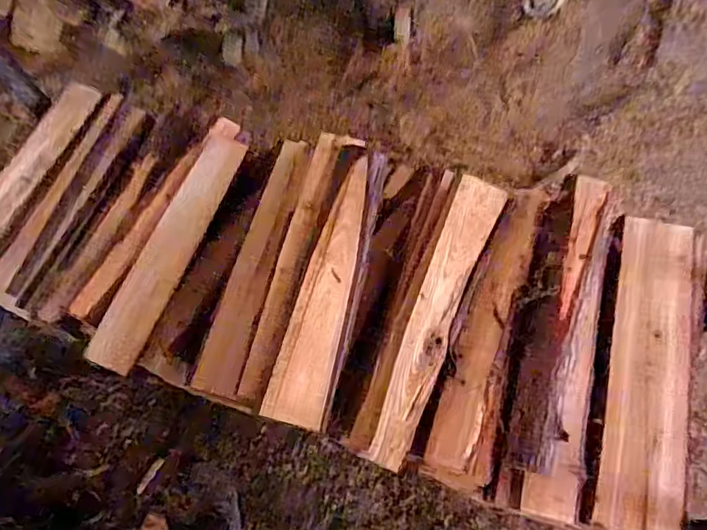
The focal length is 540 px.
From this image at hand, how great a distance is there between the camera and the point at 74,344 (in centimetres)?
121.5

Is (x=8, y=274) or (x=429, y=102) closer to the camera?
(x=8, y=274)

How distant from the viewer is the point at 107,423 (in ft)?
3.985

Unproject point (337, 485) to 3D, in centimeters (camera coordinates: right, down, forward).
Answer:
(-3.3, 46.5, 114.3)

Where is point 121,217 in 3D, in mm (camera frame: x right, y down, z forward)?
(-476, -97, 1111)

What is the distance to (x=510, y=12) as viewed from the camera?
1623 mm

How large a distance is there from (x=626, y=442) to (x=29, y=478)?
1192 millimetres

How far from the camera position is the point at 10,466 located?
1179 millimetres

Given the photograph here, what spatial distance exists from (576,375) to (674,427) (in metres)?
0.148

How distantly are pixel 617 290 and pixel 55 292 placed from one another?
104.0 centimetres

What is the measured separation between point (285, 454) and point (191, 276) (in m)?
0.436

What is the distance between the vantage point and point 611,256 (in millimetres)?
907

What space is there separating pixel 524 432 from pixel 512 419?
0.025 m

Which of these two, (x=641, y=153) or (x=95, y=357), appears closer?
(x=95, y=357)

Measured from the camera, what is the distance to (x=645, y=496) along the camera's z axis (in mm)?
754

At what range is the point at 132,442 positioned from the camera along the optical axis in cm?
119.8

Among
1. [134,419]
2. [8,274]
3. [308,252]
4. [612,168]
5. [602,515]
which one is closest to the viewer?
[602,515]

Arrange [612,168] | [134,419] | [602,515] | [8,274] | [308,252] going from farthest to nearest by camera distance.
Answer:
[612,168] → [134,419] → [8,274] → [308,252] → [602,515]

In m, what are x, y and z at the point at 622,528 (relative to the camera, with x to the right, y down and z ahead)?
(0.369, 0.362, 0.743)

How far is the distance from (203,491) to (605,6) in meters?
1.707

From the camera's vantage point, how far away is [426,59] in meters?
1.588

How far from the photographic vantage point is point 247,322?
3.045 ft
